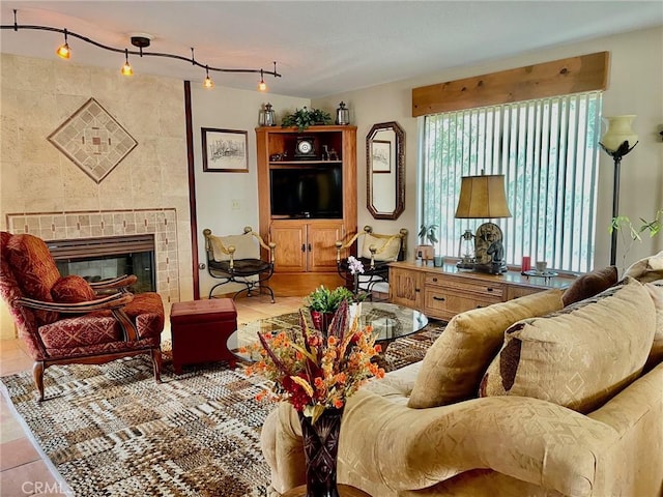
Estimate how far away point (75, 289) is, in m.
3.26
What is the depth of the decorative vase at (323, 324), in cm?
252.1
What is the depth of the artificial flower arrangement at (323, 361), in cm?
118.8
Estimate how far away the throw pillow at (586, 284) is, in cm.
218.6
